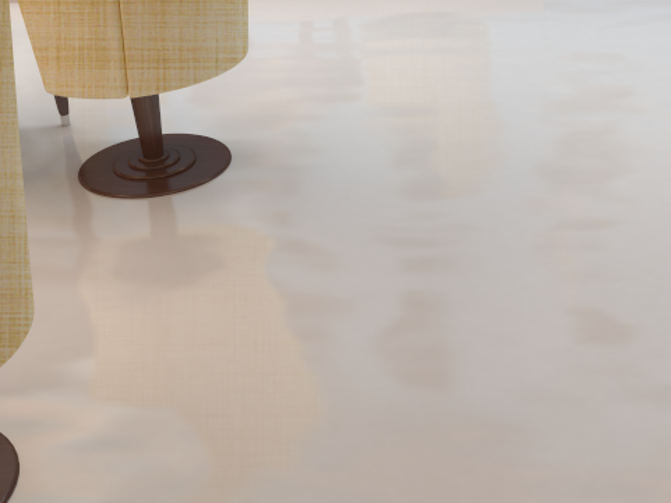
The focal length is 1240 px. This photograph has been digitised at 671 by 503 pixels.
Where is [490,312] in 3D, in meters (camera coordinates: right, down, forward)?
(0.36, 0.14, 2.90)

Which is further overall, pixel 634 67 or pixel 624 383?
pixel 634 67

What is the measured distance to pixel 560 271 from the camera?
3.05 meters

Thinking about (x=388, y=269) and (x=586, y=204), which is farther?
(x=586, y=204)

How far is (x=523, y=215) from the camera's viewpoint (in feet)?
10.9

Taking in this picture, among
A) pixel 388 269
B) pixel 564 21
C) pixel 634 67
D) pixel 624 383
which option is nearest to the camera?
pixel 624 383

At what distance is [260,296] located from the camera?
3054 millimetres

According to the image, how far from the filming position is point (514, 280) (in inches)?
119

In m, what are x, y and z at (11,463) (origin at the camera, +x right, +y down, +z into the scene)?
(-0.65, 0.43, 2.51)

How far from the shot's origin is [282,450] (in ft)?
8.20

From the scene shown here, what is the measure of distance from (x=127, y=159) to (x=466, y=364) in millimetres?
1551

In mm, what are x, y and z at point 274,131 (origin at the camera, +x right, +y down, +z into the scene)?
(-200, -390, 3999)

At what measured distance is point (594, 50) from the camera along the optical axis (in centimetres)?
443

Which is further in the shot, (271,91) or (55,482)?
(271,91)

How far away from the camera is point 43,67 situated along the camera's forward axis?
340cm

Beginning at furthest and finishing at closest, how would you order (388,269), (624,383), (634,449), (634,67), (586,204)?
1. (634,67)
2. (586,204)
3. (388,269)
4. (624,383)
5. (634,449)

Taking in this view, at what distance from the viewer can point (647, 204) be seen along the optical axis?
3.33 meters

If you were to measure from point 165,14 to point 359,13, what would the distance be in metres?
1.92

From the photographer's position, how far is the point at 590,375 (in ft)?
8.69

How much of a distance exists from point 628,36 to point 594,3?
44 cm

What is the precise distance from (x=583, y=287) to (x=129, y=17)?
137 centimetres

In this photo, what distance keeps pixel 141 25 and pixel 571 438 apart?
1591 mm

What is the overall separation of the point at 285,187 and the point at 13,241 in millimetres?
1519
